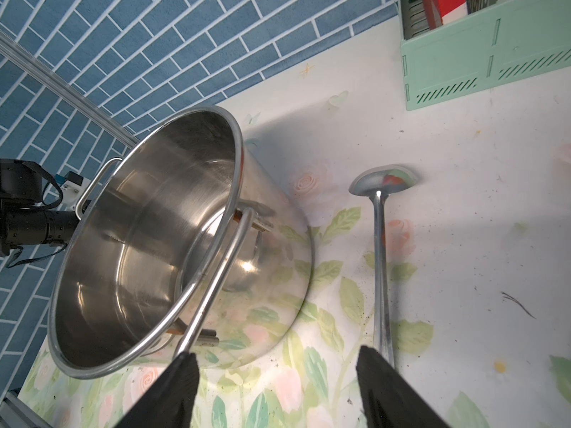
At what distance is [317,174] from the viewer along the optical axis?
0.375m

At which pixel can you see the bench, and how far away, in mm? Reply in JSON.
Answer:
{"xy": [480, 259], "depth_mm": 235}

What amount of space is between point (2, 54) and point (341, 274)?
0.958 m

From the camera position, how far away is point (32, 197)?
357mm

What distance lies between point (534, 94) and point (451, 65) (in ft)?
0.291

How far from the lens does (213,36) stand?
0.552 m

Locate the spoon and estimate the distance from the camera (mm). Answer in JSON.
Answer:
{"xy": [380, 259], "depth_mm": 260}

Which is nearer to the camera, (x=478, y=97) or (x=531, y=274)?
(x=531, y=274)

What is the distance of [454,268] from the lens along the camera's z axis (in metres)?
0.241

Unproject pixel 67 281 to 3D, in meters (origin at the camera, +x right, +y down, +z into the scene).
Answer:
(-0.259, 0.075, 0.267)

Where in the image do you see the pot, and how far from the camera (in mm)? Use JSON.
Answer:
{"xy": [147, 222], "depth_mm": 361}

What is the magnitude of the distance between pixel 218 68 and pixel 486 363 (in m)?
0.705

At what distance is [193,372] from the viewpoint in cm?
9.0

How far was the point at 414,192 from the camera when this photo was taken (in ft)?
0.958

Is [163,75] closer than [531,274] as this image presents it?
No

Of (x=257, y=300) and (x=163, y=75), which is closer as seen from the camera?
(x=257, y=300)

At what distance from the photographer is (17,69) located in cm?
60.8

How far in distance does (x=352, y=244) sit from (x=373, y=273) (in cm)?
4.0

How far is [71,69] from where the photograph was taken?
2.108 feet

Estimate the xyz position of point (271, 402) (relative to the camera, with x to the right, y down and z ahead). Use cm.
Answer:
(-1.7, 19.4, 25.9)
